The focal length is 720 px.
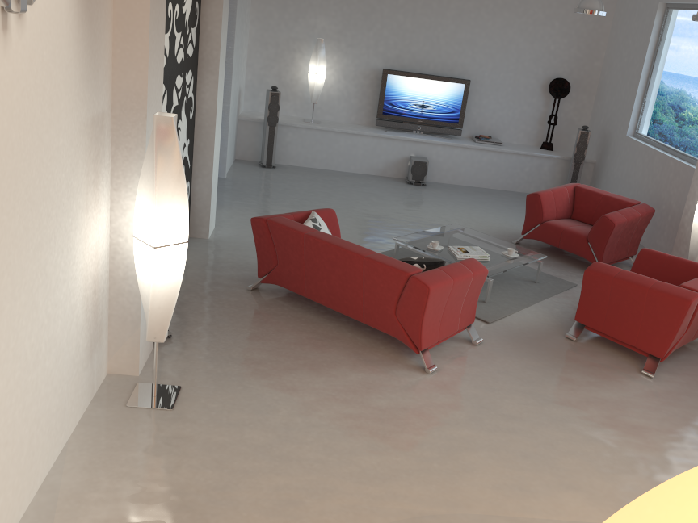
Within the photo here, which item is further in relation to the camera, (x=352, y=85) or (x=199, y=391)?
(x=352, y=85)

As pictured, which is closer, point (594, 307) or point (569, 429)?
point (569, 429)

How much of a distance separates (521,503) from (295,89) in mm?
8347

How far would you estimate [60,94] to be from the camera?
10.9ft

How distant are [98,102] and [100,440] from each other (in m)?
1.87

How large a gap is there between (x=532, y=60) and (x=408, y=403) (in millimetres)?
7793

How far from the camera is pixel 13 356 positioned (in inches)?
124

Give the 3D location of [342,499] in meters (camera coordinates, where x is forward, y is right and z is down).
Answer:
(3.84, -0.03, 1.27)

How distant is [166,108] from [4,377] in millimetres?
3042

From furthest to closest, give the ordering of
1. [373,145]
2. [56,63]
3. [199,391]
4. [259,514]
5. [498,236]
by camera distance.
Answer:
[373,145] → [498,236] → [199,391] → [259,514] → [56,63]

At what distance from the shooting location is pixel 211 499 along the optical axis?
374 centimetres

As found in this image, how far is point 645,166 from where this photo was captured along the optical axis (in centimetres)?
924

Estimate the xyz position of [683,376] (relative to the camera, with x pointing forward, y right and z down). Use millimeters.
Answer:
(5702, 2697, 927)

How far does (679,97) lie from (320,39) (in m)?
5.02

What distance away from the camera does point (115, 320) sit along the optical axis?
463 centimetres

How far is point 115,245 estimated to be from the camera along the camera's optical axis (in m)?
4.45

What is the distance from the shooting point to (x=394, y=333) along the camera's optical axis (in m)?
5.38

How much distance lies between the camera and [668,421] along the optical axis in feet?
16.4

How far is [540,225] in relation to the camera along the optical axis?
8198 millimetres

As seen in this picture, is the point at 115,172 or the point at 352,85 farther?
the point at 352,85

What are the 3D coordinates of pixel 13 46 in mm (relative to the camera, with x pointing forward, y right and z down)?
(2778, -1288, -827)

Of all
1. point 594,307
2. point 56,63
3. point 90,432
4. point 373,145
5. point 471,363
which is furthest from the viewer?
point 373,145

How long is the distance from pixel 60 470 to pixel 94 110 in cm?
190
